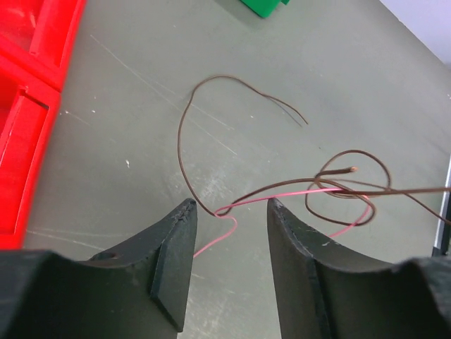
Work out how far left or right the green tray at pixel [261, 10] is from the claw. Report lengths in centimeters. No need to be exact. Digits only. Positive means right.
+4
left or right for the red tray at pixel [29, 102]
left
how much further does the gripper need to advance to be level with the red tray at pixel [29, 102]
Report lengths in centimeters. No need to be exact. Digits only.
7
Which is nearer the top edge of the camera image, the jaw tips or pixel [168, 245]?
the jaw tips
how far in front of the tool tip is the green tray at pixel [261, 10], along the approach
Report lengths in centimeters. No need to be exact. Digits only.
29
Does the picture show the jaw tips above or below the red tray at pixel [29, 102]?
below
